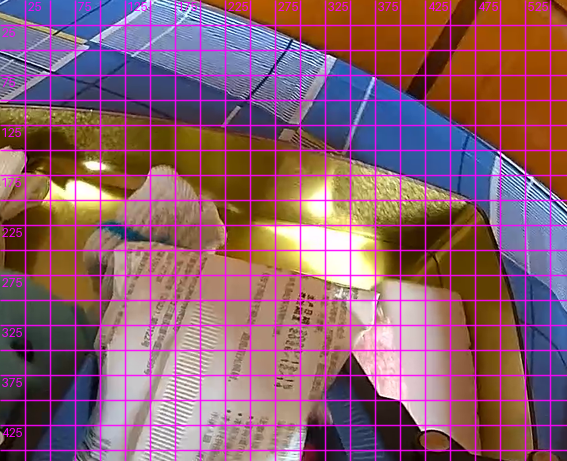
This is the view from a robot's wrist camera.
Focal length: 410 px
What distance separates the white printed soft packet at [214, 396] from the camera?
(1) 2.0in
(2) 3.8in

2

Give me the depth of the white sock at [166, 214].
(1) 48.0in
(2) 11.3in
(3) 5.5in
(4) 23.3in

3

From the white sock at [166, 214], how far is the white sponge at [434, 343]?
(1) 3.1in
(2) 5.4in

2

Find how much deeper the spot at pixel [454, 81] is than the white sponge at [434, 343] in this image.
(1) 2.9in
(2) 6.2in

2

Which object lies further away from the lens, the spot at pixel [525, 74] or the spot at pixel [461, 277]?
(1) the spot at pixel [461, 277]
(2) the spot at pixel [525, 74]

2

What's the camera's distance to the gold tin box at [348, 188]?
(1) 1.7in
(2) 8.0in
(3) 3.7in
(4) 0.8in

2

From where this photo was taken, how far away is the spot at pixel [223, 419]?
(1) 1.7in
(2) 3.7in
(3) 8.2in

2

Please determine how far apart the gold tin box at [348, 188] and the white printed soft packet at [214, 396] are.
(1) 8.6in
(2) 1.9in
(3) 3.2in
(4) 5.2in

4

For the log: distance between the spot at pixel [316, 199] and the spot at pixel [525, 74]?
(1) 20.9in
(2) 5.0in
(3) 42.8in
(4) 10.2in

4

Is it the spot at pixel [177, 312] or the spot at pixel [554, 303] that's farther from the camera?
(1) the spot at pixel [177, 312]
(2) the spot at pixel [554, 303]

2

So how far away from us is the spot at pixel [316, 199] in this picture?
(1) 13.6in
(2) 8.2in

2

